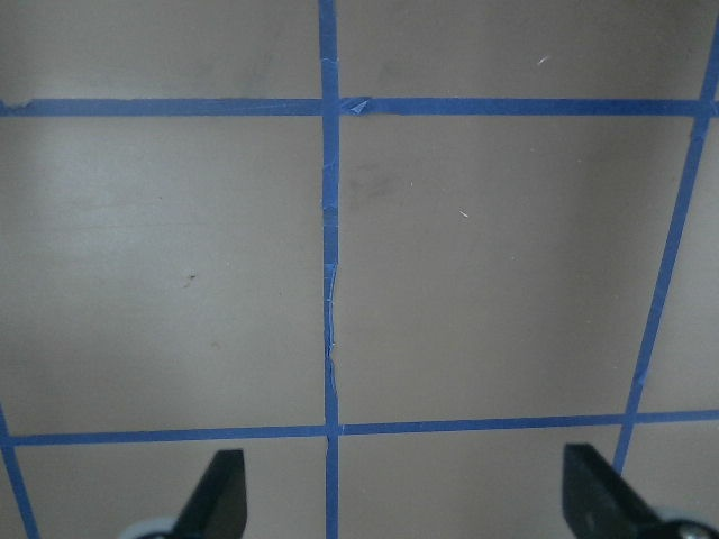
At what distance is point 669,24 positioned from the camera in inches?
12.12

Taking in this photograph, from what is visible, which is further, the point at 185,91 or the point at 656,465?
the point at 656,465

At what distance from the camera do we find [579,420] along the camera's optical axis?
1.360ft

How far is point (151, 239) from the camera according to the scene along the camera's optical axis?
33.5cm

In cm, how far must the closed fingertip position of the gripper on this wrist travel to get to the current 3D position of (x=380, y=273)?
20.3

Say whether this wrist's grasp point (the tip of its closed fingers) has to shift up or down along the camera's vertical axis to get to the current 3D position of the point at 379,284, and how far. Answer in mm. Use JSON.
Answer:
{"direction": "up", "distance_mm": 49}

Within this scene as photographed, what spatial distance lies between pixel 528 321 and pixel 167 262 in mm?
254

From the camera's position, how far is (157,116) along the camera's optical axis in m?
0.31

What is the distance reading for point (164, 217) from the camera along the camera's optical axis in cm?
33.0

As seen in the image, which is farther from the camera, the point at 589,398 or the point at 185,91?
the point at 589,398

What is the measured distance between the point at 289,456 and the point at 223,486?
0.983 ft

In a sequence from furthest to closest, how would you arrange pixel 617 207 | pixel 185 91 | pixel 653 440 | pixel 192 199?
pixel 653 440, pixel 617 207, pixel 192 199, pixel 185 91

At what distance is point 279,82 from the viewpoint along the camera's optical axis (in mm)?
305

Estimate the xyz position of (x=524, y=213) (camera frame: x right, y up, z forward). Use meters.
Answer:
(0.108, 0.038, 0.347)

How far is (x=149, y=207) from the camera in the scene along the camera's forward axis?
1.074 ft

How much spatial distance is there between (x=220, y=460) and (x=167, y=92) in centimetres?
23.8

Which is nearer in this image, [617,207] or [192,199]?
[192,199]

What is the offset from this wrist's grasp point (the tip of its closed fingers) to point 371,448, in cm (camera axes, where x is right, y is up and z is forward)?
(-0.4, -8.2, 25.0)

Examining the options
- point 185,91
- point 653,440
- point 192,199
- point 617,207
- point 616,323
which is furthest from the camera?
point 653,440

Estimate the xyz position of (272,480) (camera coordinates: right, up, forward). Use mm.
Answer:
(-71, -166, 415)

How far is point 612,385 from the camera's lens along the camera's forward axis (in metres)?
0.40

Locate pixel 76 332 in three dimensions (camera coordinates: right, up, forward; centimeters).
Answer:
(-19.4, -4.2, 35.6)

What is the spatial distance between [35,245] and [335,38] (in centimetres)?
22.8

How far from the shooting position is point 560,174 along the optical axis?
338mm

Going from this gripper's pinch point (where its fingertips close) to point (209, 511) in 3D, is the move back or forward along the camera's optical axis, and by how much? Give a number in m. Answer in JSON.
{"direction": "back", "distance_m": 0.047}

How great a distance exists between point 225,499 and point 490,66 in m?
0.28

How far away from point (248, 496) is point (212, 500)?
0.34 meters
